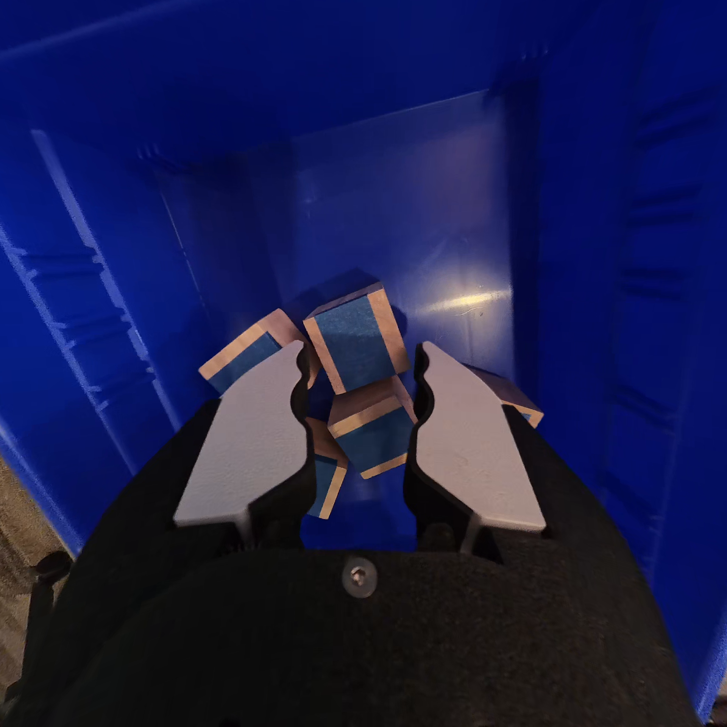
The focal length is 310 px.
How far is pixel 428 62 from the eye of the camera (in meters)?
0.111

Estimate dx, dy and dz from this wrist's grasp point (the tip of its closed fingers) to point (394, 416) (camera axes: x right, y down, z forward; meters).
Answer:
(0.016, 0.034, 0.004)

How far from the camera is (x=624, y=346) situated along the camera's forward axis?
11.9cm

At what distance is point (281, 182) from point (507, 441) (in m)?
0.152

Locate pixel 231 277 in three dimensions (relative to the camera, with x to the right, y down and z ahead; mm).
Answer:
(-72, -47, 166)

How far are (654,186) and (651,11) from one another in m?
0.046

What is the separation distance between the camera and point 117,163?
12.9cm

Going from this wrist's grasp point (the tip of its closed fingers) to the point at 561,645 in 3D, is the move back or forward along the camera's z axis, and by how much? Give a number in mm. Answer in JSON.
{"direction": "back", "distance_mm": 102}

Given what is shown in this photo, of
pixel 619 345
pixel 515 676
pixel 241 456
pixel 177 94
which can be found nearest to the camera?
pixel 515 676

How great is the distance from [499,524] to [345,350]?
0.305 ft

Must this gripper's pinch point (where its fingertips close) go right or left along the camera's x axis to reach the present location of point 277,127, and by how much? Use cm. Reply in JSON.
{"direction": "left", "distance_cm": 3.7}

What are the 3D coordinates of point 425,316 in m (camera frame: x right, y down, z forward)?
(0.035, -0.026, 0.171)

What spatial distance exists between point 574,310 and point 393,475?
0.146 metres

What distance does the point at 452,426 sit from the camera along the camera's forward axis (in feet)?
0.276

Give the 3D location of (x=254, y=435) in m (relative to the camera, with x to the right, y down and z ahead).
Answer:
(-0.029, 0.019, 0.080)

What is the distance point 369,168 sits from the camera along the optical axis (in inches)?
5.78

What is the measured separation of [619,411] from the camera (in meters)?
0.127

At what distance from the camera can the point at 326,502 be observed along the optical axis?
0.555 feet

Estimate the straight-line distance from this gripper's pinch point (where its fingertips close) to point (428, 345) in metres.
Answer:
0.035

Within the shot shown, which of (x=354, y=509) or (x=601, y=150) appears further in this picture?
(x=354, y=509)

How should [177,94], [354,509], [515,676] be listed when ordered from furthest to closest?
1. [354,509]
2. [177,94]
3. [515,676]

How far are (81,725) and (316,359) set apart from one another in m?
0.134

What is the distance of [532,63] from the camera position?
123 mm

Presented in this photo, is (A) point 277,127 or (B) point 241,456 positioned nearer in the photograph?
(B) point 241,456

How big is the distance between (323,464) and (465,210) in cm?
14.8

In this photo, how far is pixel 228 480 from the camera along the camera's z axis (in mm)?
68

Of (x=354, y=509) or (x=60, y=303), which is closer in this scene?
(x=60, y=303)
